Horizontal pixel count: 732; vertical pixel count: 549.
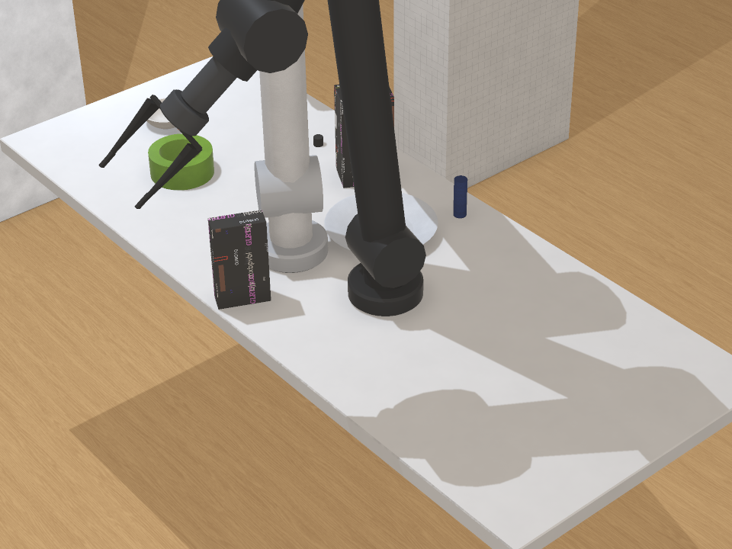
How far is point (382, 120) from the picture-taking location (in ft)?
7.629

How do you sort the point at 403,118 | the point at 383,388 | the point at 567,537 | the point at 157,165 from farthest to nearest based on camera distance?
the point at 403,118 → the point at 567,537 → the point at 157,165 → the point at 383,388

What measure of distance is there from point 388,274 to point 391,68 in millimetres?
2371

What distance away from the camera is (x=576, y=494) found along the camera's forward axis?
219.3 centimetres

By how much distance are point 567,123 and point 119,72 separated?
1.371 m

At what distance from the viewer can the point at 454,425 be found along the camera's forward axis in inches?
90.99

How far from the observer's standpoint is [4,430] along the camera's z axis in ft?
11.393

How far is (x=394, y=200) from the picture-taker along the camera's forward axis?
7.943 ft

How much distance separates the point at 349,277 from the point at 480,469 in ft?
1.491

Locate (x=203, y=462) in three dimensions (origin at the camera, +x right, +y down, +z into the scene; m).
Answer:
(-0.349, 0.403, 3.383)

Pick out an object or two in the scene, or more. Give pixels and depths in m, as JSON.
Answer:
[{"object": "box", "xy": [239, 259], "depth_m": 2.493}, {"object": "cylinder", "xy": [460, 197], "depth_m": 2.715}]

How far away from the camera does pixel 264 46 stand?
2.105 meters

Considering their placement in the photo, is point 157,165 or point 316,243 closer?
point 316,243

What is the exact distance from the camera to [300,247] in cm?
261.6

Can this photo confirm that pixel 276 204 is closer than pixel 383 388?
No

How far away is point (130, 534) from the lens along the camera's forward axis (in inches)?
126.50

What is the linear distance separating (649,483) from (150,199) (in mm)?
1244

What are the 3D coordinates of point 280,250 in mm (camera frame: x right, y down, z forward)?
(-142, -40, 2610)
